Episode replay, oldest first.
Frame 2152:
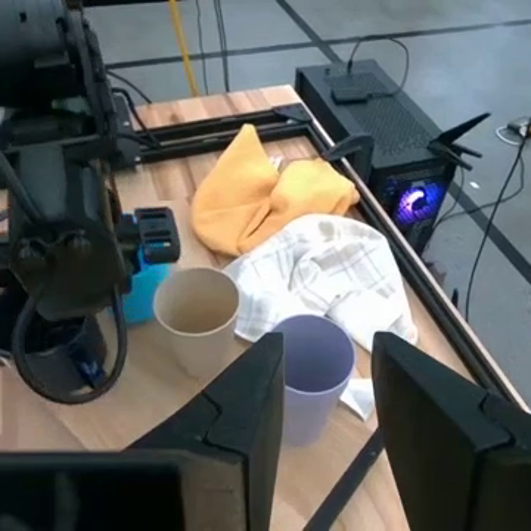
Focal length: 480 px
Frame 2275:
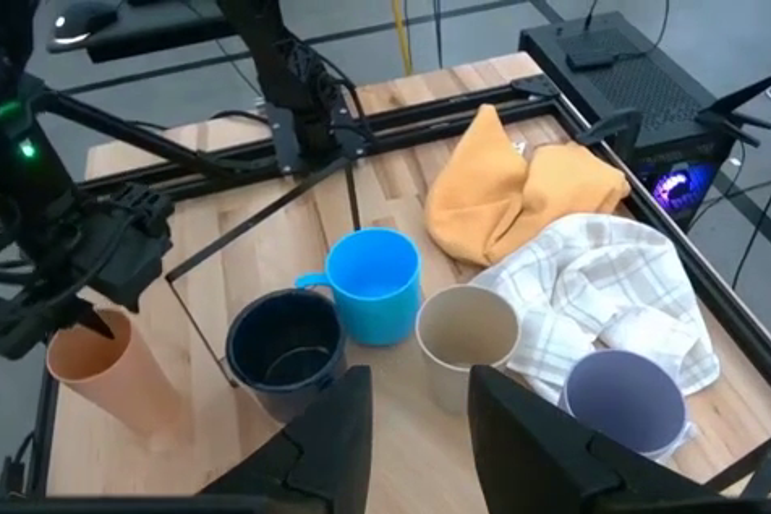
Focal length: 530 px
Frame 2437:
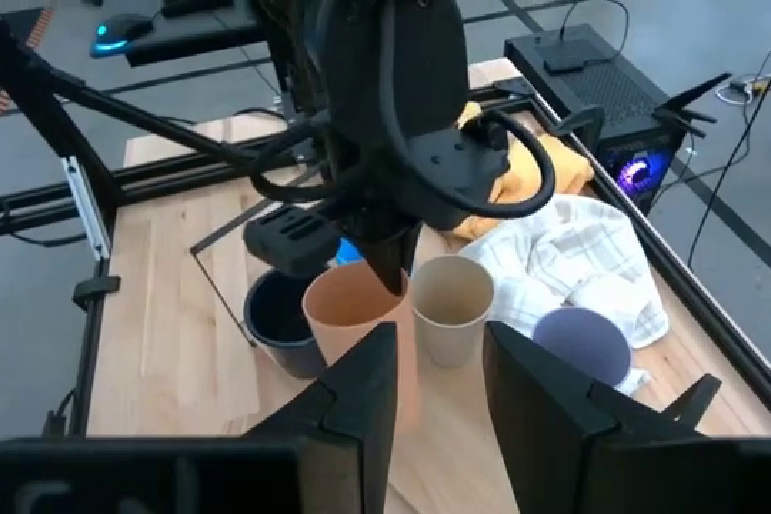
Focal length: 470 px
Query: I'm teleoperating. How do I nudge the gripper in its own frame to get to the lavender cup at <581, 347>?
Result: Right 143 millimetres; down 155 millimetres; forward 254 millimetres.
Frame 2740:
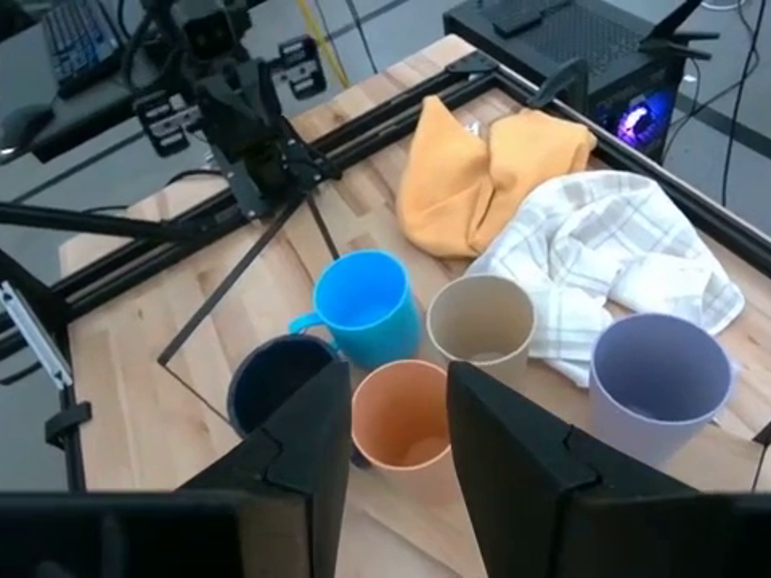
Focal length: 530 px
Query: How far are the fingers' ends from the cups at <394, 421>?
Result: About 302 millimetres.
